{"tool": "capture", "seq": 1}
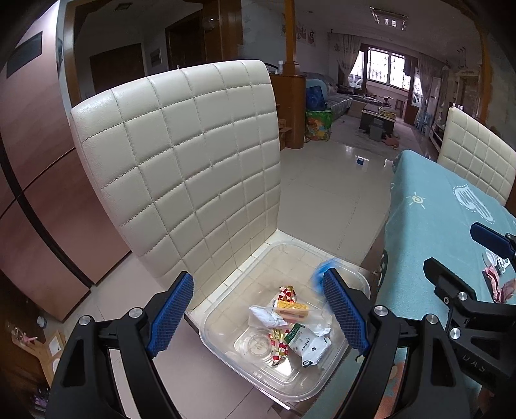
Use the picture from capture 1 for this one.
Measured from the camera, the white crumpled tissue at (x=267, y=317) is 15.2 in away.
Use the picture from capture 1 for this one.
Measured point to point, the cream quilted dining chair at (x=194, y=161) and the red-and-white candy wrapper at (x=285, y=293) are 14.3 in apart.
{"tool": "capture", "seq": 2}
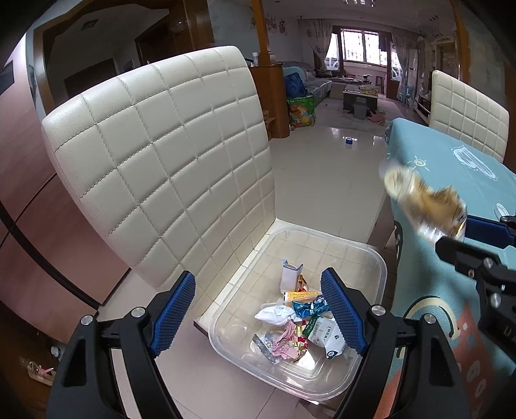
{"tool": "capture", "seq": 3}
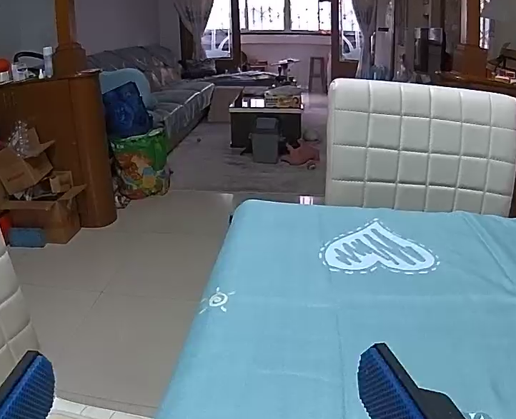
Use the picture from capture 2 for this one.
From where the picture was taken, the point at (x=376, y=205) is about 48.2 in away.
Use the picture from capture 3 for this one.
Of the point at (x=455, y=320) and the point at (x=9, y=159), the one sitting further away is the point at (x=9, y=159).
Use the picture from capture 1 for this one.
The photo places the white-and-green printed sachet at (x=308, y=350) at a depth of 11.0 in.
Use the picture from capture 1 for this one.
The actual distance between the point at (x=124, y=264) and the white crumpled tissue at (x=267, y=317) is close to 45.7 in.
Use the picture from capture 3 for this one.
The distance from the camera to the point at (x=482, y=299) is 19.2 in.
